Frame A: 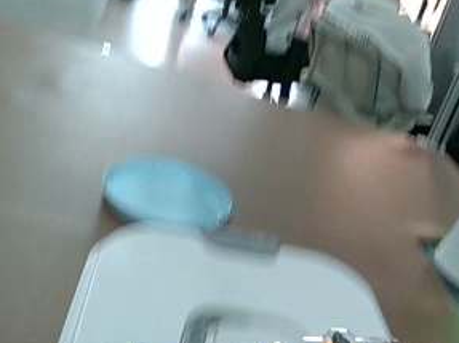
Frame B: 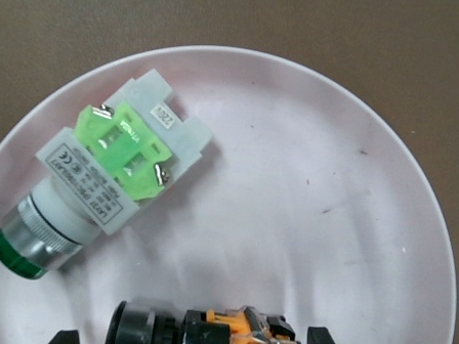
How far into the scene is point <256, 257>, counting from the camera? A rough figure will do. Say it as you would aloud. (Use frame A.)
Eighty-one centimetres
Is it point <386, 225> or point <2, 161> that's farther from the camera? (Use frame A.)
Point <386, 225>
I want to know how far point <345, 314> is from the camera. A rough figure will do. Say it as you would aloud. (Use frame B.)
Sixteen centimetres
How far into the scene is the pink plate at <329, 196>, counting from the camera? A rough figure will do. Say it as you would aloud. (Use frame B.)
Sixteen centimetres
